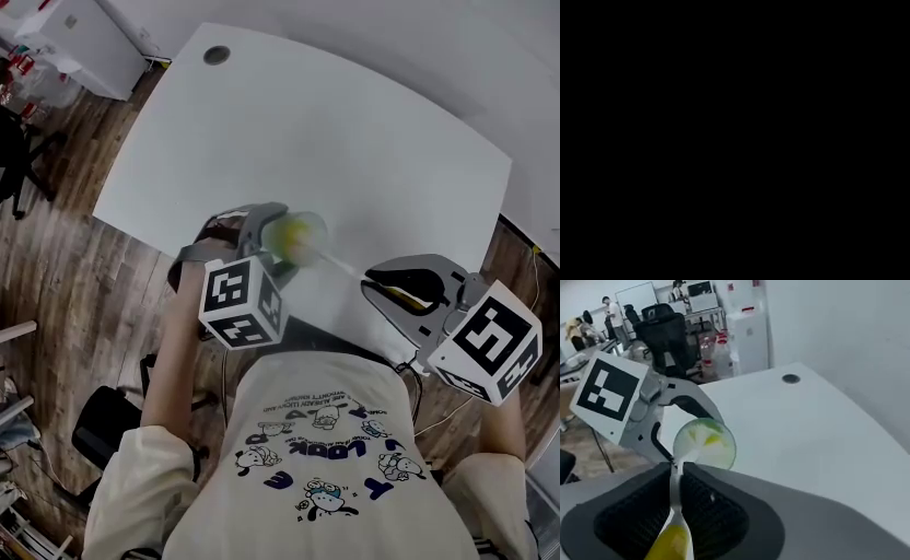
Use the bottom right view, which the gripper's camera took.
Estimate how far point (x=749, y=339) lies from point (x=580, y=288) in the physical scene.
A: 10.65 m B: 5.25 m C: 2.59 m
B: 5.25 m
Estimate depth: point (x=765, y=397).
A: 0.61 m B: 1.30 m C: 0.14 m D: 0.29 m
A: 0.61 m
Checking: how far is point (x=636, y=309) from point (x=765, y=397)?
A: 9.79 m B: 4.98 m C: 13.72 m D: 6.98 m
B: 4.98 m
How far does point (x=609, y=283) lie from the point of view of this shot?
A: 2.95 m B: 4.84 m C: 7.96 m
A: 2.95 m
